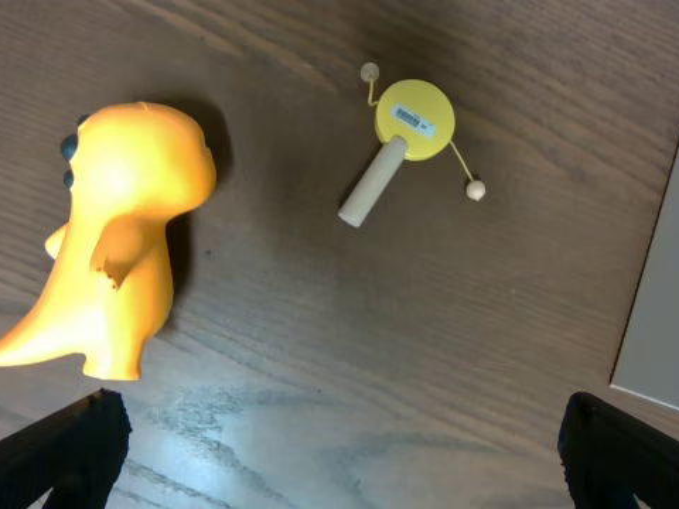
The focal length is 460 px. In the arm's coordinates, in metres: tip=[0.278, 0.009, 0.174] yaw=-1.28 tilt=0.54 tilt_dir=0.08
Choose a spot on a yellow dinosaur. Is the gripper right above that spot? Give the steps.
Yellow dinosaur: at (140, 176)
Spot straight below the gripper: (297, 330)
Error right in the picture ≈ -0.078 m
Error up in the picture ≈ 0.078 m
Picture right, in the arm's axes = (cos(yaw), sin(yaw)) = (cos(-1.28), sin(-1.28)) = (0.287, -0.958)
Picture up, in the arm's axes = (-sin(yaw), cos(yaw)) = (0.958, 0.287)
Move = error right × picture right + error up × picture up = -0.078 × (0.287, -0.958) + 0.078 × (0.958, 0.287) = (0.052, 0.097) m
Target = tip + move = (0.278, 0.009) + (0.052, 0.097) = (0.330, 0.106) m
Distance to move = √(0.052² + 0.097²) = 0.110 m
Lined up (within 0.02 m)? 0.110 ≥ 0.02, so no
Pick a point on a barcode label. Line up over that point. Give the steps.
Barcode label: at (401, 112)
Spot straight below the gripper: (297, 330)
Error right in the picture ≈ 0.059 m
Error up in the picture ≈ 0.133 m
Picture right, in the arm's axes = (cos(yaw), sin(yaw)) = (cos(-1.28), sin(-1.28)) = (0.287, -0.958)
Picture up, in the arm's axes = (-sin(yaw), cos(yaw)) = (0.958, 0.287)
Move = error right × picture right + error up × picture up = 0.059 × (0.287, -0.958) + 0.133 × (0.958, 0.287) = (0.144, -0.018) m
Target = tip + move = (0.278, 0.009) + (0.144, -0.018) = (0.422, -0.009) m
Distance to move = √(0.144² + (-0.018)²) = 0.145 m
Lined up before the move (within 0.02 m)? 0.145 ≥ 0.02, so no
